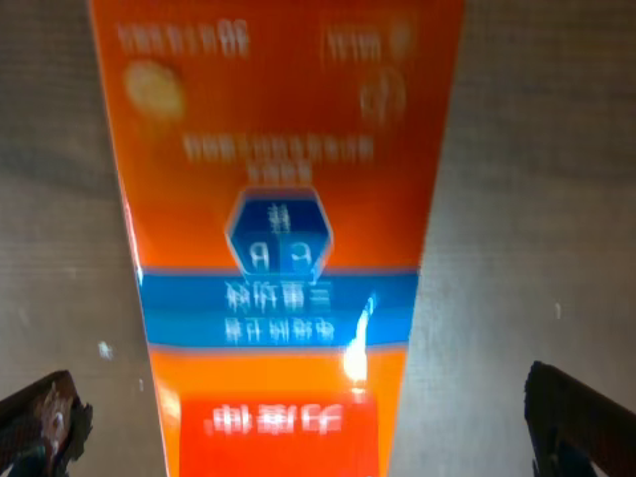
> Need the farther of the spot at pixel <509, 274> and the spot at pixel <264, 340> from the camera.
the spot at pixel <509, 274>
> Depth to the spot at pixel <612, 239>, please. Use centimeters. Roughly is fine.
roughly 15 cm
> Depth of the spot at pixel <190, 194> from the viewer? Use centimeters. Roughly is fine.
roughly 9 cm
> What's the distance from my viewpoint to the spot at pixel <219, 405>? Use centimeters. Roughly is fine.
roughly 11 cm
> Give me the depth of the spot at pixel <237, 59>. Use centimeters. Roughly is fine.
roughly 8 cm
